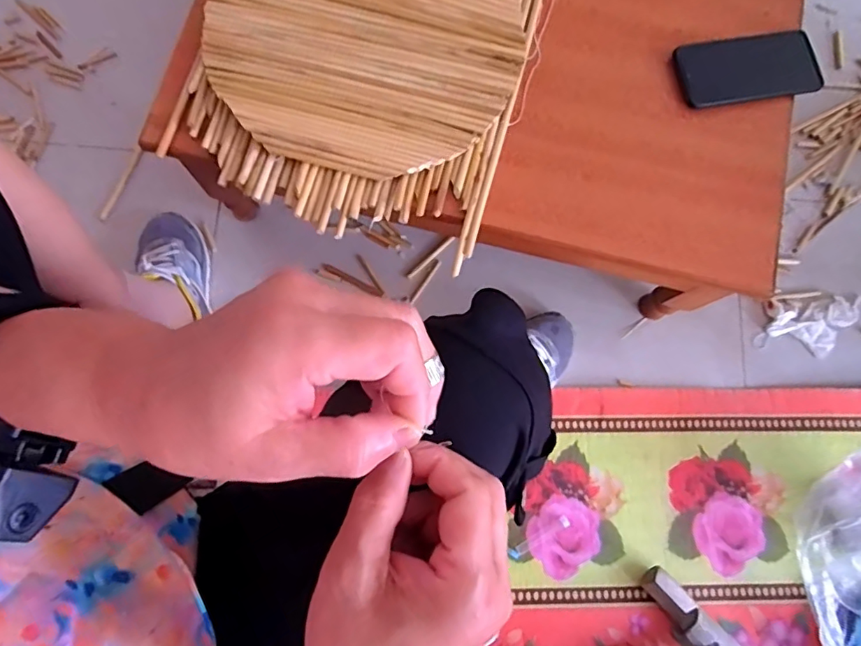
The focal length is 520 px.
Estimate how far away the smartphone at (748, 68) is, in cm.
58.1
